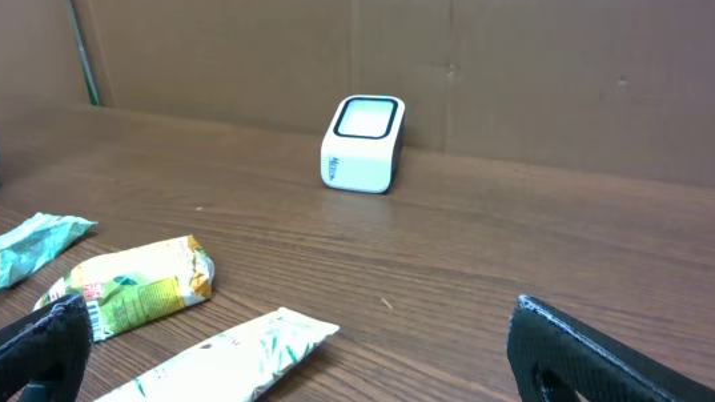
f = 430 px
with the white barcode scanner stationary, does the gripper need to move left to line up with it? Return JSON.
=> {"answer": false}
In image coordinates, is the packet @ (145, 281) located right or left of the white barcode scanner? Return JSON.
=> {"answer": "left"}
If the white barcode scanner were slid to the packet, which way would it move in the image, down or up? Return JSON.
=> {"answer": "down"}
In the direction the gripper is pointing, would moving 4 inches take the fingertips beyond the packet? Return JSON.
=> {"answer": false}
